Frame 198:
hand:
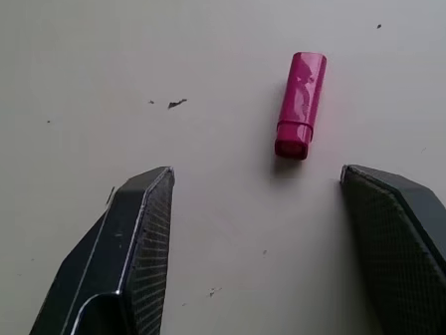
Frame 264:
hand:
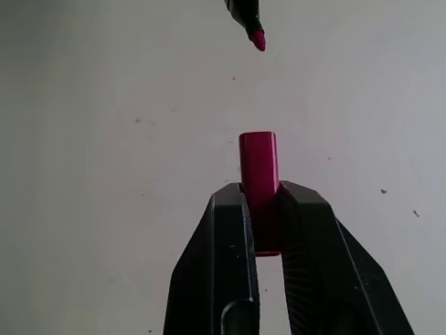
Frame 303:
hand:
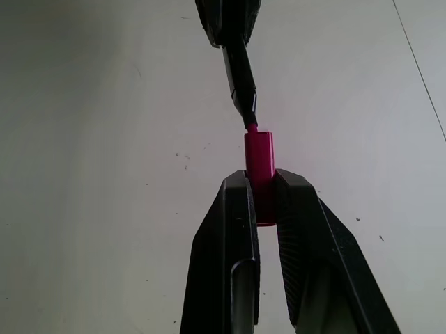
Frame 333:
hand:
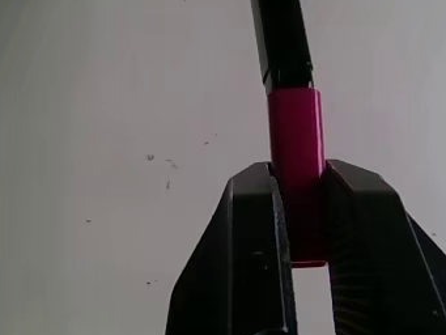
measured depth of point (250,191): 0.080 m.
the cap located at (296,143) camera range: 0.095 m.
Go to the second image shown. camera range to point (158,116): 0.187 m.
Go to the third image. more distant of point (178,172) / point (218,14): Point (178,172).
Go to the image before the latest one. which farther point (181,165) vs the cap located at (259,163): Point (181,165).
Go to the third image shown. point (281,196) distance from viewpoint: 0.085 m.
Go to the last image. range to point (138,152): 0.169 m.
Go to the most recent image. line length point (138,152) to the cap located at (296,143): 0.085 m.
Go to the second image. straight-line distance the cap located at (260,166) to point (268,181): 0.005 m.
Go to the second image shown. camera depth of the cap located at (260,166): 0.095 m.
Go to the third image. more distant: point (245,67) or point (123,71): Point (123,71).
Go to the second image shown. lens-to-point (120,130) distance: 0.176 m.
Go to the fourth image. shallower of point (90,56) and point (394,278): Point (394,278).
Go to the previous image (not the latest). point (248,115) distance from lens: 0.103 m.
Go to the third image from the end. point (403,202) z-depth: 0.214 m.
